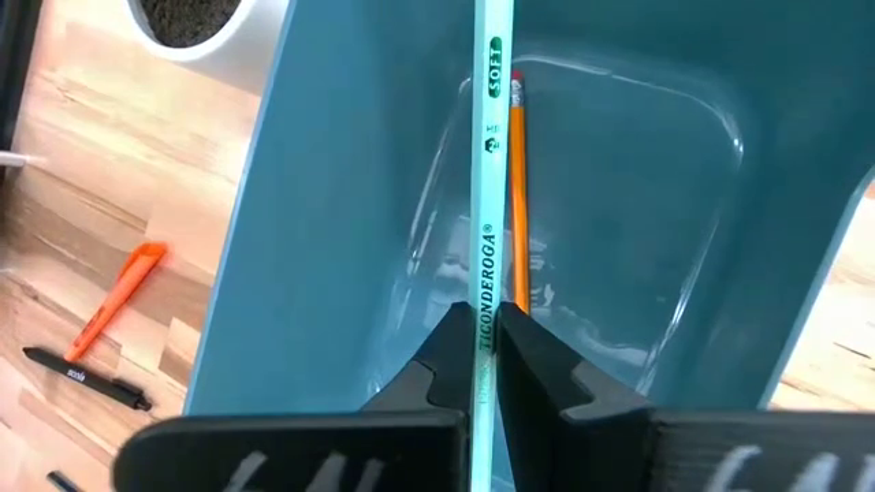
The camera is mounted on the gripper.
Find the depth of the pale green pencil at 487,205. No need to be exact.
0.10 meters

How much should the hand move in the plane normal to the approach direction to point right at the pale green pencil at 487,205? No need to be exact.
left 0.00 meters; up 0.03 meters

